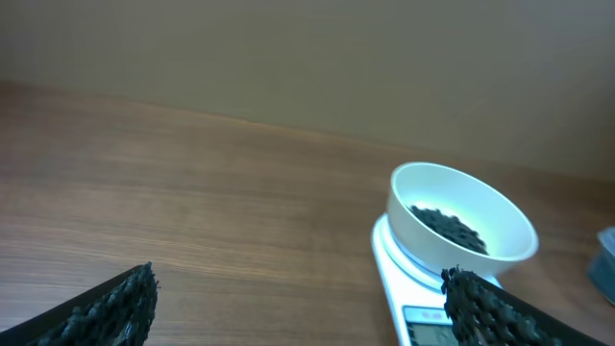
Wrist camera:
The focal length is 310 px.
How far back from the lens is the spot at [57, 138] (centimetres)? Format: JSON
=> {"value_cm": 45.7}
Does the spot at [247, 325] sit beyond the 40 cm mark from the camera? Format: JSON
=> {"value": false}
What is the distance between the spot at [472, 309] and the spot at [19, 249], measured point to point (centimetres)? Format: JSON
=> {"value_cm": 40.0}
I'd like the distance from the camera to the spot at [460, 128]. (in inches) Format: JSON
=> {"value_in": 26.9}
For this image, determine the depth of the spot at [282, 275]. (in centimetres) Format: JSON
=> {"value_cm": 35.0}
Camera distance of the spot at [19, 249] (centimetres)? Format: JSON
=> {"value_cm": 30.6}
